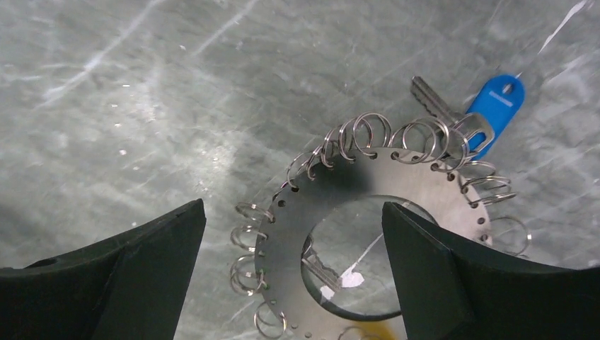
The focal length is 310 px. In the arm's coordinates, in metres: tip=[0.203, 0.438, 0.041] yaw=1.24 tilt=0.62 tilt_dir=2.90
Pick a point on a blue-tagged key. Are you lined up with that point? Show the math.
Blue-tagged key: at (499, 100)
Spot straight below the gripper: (298, 190)
Offset right in the image ≈ 0.105 m
Offset up in the image ≈ 0.050 m
Image right, in the arm's axes = (cos(yaw), sin(yaw)) = (cos(1.24), sin(1.24)) = (0.325, 0.946)
Image up, in the arm's axes = (-sin(yaw), cos(yaw)) = (-0.946, 0.325)
Move = offset right · image right + offset up · image up = 0.105 · (0.325, 0.946) + 0.050 · (-0.946, 0.325) = (-0.013, 0.116) m
Goal = tip + move = (0.203, 0.438) + (-0.013, 0.116) = (0.190, 0.554) m
Distance to move = √((-0.013)² + 0.116²) = 0.117 m
Lined up (within 0.02 m)? 0.117 ≥ 0.02, so no
